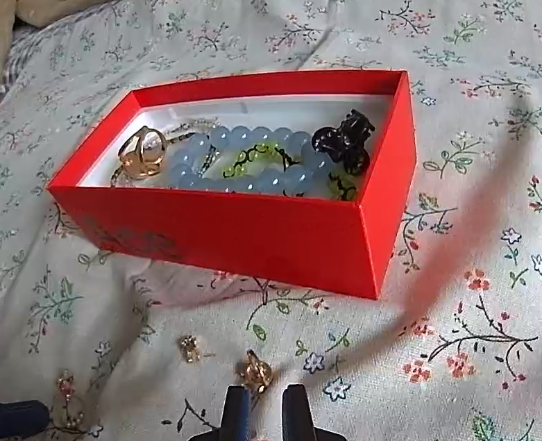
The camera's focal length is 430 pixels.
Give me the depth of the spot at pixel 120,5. 54cm
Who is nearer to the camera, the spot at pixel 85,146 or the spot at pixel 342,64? the spot at pixel 85,146
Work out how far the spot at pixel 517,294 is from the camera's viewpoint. 16cm
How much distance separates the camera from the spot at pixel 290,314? 18cm
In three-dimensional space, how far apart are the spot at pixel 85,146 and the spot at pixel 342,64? 21cm
